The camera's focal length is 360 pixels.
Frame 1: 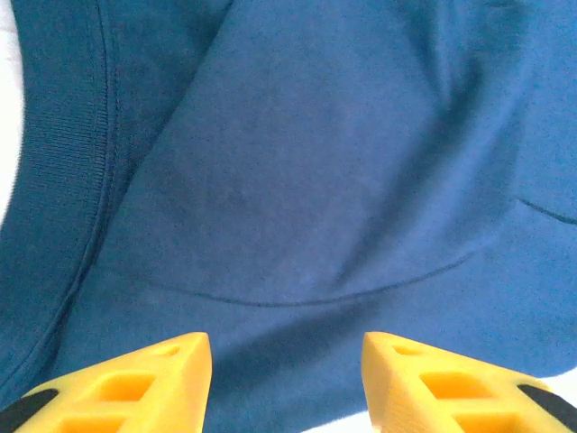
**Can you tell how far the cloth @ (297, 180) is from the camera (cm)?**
14.9 centimeters

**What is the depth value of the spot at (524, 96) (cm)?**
21.6 centimeters

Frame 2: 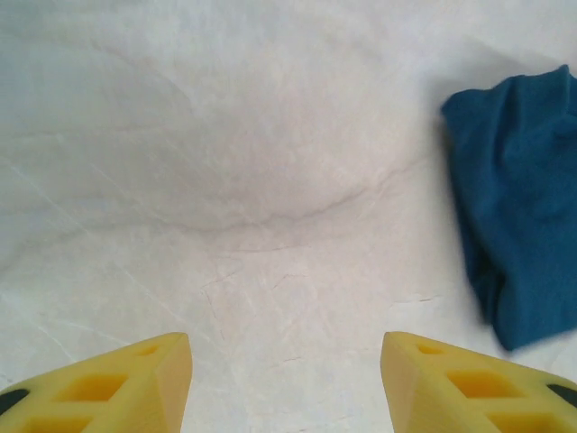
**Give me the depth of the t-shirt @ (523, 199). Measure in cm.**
21.8 centimeters

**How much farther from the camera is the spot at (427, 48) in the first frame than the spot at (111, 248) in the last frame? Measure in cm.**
2.4 centimeters

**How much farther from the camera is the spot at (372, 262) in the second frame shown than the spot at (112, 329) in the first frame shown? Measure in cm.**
8.4 centimeters

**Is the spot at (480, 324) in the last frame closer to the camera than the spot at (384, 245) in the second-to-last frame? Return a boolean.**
False

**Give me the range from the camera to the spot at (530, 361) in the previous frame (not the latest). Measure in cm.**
21.5 centimeters

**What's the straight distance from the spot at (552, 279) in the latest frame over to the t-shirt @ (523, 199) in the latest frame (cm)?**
5.0 centimeters

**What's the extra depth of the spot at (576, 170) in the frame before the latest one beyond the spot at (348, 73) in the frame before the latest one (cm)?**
8.6 centimeters

